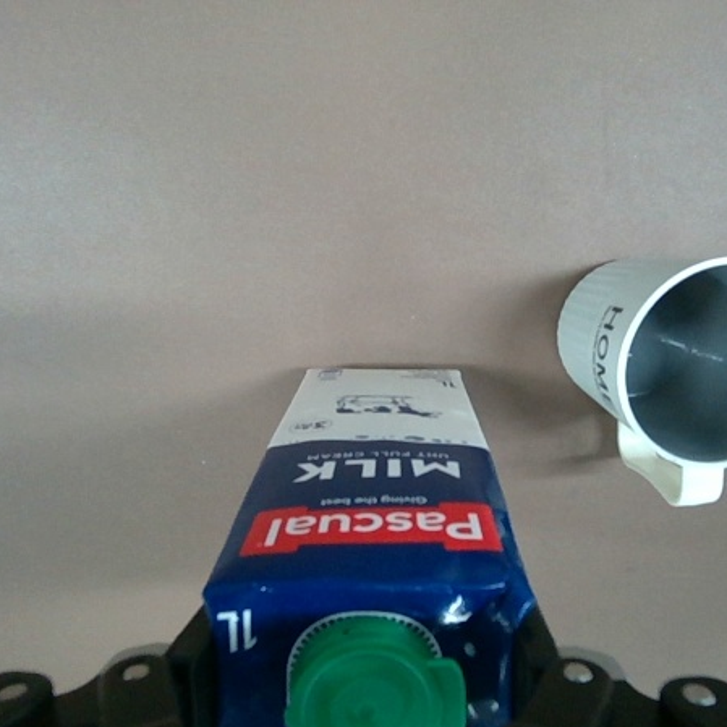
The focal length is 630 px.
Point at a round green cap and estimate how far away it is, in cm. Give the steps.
Location: (378, 703)
Edge pixels: (290, 695), (463, 695)
Span in the image = 463 - 290 = 173 px
Real span ≈ 3.2 cm
Depth = focal length * real span / span in the image = 630 * 3.2 / 173 = 11.7 cm
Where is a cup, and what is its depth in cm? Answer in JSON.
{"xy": [701, 355], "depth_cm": 31.5}
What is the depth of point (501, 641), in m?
0.125
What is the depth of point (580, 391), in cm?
33.8
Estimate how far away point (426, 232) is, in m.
0.315
